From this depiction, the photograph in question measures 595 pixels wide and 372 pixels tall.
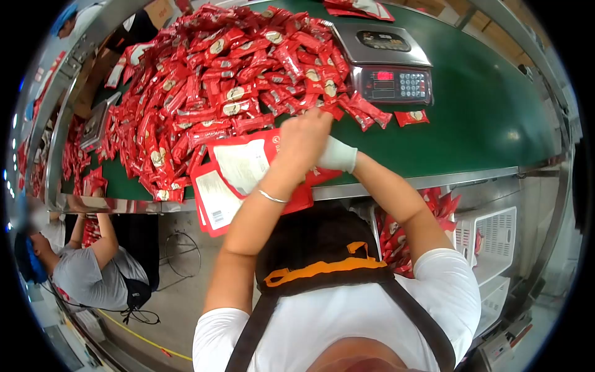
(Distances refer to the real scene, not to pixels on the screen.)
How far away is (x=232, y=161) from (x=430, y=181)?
0.600 meters

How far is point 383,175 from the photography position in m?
0.353

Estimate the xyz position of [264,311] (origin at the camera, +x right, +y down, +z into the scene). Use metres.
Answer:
(-0.046, 0.177, 0.225)

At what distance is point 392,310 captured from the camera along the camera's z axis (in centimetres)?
17.8

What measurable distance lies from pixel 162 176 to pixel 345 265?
0.538 m

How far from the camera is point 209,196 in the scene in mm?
509

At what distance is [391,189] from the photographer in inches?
13.89

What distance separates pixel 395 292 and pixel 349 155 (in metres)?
0.253

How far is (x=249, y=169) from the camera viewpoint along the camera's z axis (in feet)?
1.278

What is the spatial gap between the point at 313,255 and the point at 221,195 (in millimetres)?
310

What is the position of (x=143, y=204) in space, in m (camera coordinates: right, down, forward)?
(-0.555, 0.069, 0.522)

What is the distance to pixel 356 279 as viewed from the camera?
0.835 feet

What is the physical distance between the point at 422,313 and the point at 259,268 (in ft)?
1.620

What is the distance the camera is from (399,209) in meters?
0.360

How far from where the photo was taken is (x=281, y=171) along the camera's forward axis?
0.297 m

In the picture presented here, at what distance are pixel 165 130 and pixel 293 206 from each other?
0.471 meters

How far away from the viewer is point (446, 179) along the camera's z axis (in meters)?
0.518

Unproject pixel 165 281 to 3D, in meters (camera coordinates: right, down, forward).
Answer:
(-1.035, 0.750, 1.096)
